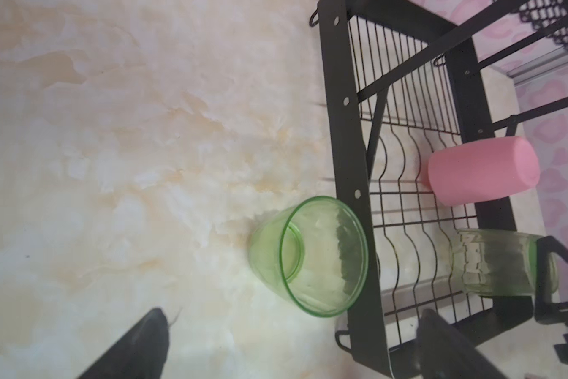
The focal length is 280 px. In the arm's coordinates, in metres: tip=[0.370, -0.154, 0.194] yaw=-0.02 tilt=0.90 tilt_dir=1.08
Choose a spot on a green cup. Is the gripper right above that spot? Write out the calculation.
Green cup: pixel (310, 257)
Where the gripper would land: (180, 286)
Gap right in the picture ≈ 0.122 m
Gap up in the picture ≈ 0.021 m
Picture right, in the arm's axes = (cos(yaw), sin(yaw)) = (cos(-0.02), sin(-0.02)) = (1.000, -0.020)
Picture up, in the arm's axes = (-sin(yaw), cos(yaw)) = (0.020, 1.000)
Move = gap right × picture right + gap up × picture up = 0.122 × (1.000, -0.020) + 0.021 × (0.020, 1.000) = (0.122, 0.019) m
Target = tip + move = (0.370, -0.154) + (0.122, 0.019) = (0.492, -0.135) m
Distance to move = √(0.122² + 0.019²) = 0.123 m
Lined up (within 0.02 m)? 0.123 ≥ 0.02, so no
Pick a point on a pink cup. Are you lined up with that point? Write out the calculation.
Pink cup: pixel (484, 169)
Where the gripper would land: (180, 286)
Gap right in the picture ≈ 0.320 m
Gap up in the picture ≈ 0.115 m
Picture right, in the arm's axes = (cos(yaw), sin(yaw)) = (cos(-0.02), sin(-0.02)) = (1.000, -0.020)
Picture up, in the arm's axes = (-sin(yaw), cos(yaw)) = (0.020, 1.000)
Move = gap right × picture right + gap up × picture up = 0.320 × (1.000, -0.020) + 0.115 × (0.020, 1.000) = (0.322, 0.109) m
Target = tip + move = (0.370, -0.154) + (0.322, 0.109) = (0.692, -0.045) m
Distance to move = √(0.322² + 0.109²) = 0.340 m
Lined up (within 0.02 m)? 0.340 ≥ 0.02, so no
